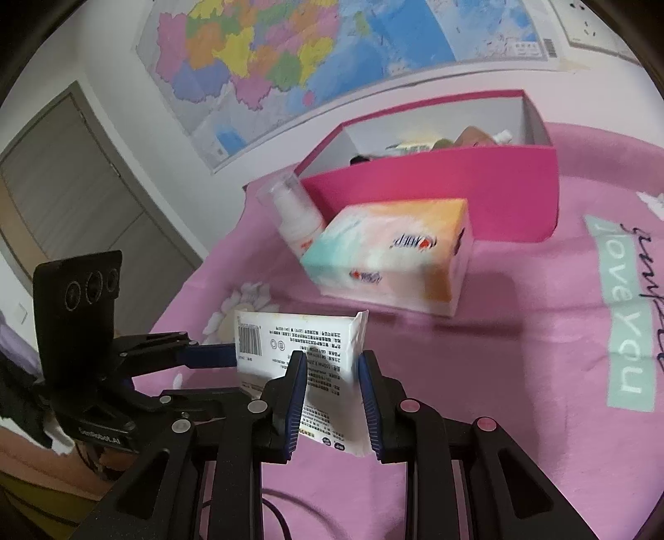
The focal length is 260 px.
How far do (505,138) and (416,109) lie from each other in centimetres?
15.2

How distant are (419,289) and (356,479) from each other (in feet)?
0.426

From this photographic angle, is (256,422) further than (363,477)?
No

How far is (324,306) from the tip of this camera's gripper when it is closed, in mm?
118

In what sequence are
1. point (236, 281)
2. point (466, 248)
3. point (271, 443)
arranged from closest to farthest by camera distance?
point (271, 443) < point (466, 248) < point (236, 281)

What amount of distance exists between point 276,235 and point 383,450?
0.395m

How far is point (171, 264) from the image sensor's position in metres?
1.253

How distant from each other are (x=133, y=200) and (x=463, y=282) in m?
1.551

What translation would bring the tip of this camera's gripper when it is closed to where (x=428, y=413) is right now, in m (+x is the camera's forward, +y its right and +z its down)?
(-0.057, 0.029, 0.003)

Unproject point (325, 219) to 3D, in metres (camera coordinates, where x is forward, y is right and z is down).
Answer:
(0.289, -0.010, -0.085)

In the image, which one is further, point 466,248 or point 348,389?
point 466,248

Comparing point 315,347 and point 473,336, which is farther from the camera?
point 473,336

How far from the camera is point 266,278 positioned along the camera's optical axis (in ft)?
1.087

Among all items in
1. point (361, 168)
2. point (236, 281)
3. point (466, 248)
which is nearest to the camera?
point (466, 248)

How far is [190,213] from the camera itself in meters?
1.109

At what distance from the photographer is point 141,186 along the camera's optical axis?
1036 mm

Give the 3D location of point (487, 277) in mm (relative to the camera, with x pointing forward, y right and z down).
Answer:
(177, 121, -12)

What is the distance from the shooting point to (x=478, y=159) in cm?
14.4

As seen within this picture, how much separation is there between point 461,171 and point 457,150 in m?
0.018

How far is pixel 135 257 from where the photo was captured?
3.512 ft

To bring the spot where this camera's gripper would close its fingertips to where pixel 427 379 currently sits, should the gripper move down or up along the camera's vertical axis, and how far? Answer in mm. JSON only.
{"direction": "down", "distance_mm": 20}

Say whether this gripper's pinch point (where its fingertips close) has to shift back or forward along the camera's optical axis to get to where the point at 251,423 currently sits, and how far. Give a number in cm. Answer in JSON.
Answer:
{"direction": "back", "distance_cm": 6.1}

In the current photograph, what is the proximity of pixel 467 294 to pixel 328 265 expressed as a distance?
0.367 ft

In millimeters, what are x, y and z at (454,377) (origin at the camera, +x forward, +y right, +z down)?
(143, 76, 54)

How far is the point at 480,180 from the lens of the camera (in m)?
0.157

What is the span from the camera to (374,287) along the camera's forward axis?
0.189m

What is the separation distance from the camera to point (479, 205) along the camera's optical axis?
0.176 m
